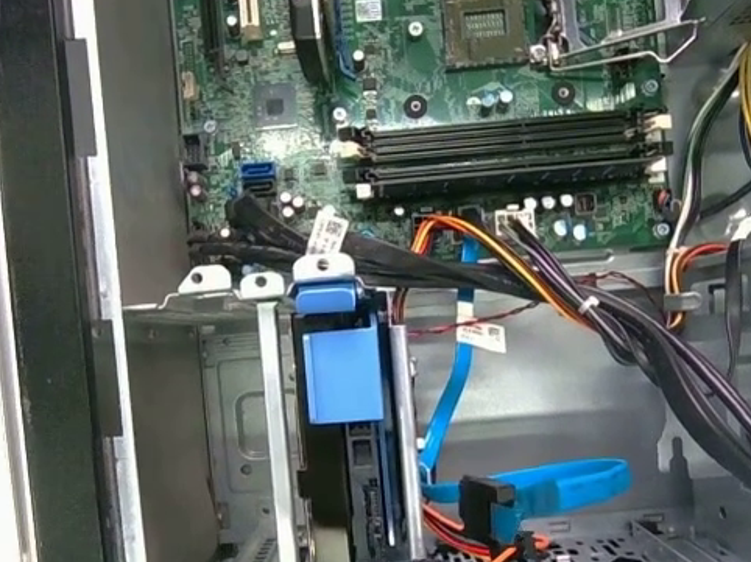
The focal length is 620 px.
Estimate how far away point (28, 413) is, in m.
0.163
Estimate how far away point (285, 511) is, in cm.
18.2
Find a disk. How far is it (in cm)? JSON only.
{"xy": [334, 371], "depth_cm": 17.7}
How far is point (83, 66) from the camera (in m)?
0.166
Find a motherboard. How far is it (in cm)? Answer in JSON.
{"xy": [490, 63], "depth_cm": 31.3}
